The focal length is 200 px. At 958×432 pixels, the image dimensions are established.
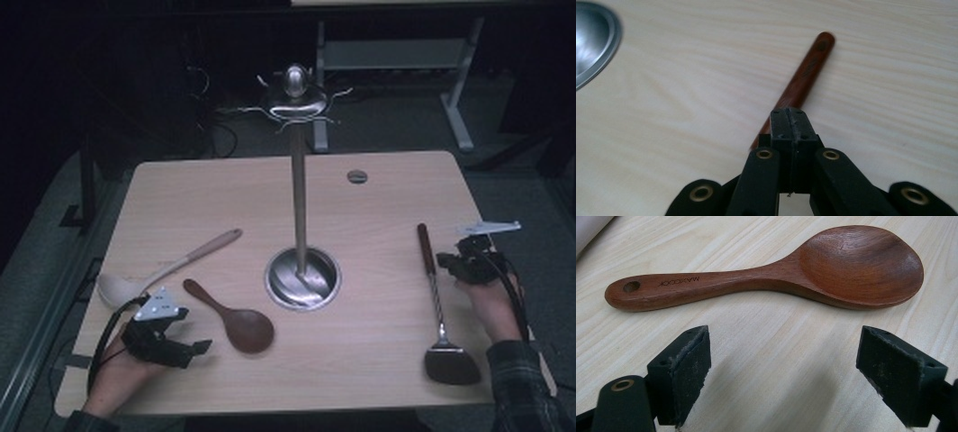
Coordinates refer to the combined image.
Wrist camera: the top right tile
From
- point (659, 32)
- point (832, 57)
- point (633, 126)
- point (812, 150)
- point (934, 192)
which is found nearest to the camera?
point (812, 150)

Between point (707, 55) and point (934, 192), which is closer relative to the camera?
point (934, 192)

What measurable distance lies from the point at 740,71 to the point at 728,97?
2.9 cm

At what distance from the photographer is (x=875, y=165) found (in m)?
0.134

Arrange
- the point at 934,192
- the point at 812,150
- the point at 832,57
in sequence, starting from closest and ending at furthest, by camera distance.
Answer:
the point at 812,150 < the point at 934,192 < the point at 832,57

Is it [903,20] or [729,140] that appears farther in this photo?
[903,20]

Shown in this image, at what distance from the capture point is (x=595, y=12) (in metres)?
0.214

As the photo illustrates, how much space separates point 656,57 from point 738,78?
0.086 meters

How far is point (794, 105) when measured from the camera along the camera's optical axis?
14.7cm

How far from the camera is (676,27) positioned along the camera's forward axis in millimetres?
207

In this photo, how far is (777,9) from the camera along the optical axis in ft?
0.701

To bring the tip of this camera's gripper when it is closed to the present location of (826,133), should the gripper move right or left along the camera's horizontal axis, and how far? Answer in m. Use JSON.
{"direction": "right", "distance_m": 0.036}

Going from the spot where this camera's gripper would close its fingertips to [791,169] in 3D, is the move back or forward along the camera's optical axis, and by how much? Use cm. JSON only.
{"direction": "back", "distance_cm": 3.7}

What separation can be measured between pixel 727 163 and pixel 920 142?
140mm

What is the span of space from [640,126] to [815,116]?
139mm

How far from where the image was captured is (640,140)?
150 millimetres

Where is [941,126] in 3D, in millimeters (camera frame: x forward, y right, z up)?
(146, 131, -14)

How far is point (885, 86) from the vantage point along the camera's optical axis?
0.164 metres

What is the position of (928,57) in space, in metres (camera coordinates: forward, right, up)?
(0.175, 0.146, 0.045)

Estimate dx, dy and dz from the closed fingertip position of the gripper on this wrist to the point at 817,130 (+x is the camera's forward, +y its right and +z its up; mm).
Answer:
(36, 30, -10)

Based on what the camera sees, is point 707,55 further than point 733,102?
Yes

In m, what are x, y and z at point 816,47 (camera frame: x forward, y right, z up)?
(0.171, 0.043, 0.052)

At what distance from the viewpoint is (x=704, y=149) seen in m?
0.145

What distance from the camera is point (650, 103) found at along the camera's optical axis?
16.5 centimetres

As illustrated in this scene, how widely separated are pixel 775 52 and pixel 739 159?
10.4 centimetres

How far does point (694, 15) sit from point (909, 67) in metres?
0.221

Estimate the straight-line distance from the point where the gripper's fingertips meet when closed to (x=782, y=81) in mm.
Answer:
66
